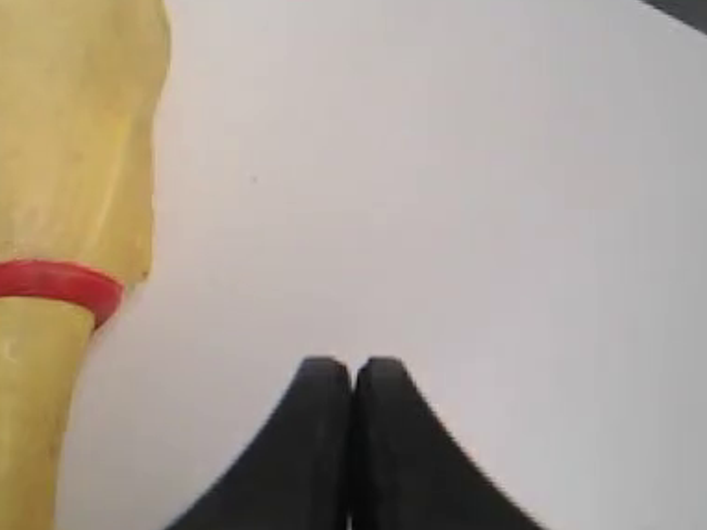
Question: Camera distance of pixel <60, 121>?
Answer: Approximately 25.3 cm.

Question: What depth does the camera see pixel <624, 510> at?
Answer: Approximately 29.2 cm.

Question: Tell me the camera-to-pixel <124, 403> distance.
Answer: Approximately 28.8 cm.

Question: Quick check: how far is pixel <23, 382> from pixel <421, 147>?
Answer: Approximately 16.1 cm.

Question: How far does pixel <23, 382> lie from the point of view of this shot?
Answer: Approximately 24.2 cm.

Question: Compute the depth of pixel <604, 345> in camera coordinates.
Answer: Approximately 31.1 cm.

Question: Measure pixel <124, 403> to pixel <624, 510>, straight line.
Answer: Approximately 15.9 cm.

